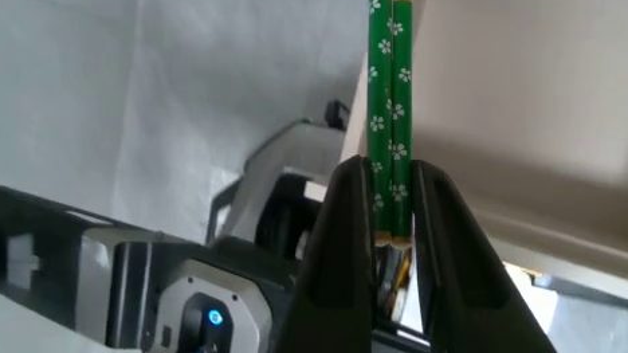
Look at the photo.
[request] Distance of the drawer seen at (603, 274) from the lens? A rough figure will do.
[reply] 0.4 meters
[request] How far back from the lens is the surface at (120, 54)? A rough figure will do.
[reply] 1.3 meters
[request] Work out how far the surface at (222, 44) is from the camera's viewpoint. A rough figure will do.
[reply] 1.2 meters
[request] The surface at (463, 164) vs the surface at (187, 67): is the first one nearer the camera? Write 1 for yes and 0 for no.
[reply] 1
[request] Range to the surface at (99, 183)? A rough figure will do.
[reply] 1.4 meters
